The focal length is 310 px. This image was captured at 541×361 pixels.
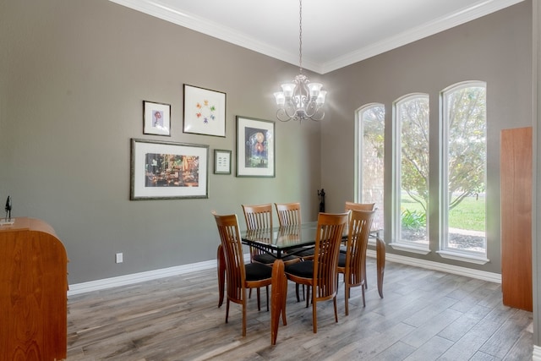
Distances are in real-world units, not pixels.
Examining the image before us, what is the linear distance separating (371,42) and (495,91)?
2007 mm

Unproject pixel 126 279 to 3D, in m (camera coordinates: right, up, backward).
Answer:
(-1.78, -1.22, -3.78)

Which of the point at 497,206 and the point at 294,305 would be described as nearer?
the point at 294,305

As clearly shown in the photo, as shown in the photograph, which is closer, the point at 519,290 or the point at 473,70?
the point at 519,290

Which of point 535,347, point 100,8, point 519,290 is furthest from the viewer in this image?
point 100,8

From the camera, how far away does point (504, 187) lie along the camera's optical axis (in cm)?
319

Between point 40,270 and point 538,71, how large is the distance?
378 centimetres

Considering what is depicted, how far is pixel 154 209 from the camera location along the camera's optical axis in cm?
400

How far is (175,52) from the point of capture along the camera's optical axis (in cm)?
417

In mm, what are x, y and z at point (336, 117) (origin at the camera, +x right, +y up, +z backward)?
(1233, 1193, -5766)

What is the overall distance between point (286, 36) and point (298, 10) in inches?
29.7

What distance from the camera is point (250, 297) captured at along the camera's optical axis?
331cm

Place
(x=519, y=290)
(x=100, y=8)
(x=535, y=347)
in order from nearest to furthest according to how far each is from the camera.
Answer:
(x=535, y=347) → (x=519, y=290) → (x=100, y=8)

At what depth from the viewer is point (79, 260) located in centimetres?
345

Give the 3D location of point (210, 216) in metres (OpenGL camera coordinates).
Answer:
(-0.88, -0.54, -4.54)

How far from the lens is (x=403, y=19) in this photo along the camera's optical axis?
429cm

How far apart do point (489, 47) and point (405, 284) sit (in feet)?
10.5

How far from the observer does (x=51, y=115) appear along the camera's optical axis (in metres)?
3.29

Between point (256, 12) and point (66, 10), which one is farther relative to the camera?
point (256, 12)

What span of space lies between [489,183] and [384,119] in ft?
6.07

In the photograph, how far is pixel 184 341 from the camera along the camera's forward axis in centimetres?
242

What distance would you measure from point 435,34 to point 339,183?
2.76m

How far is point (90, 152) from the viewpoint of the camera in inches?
139
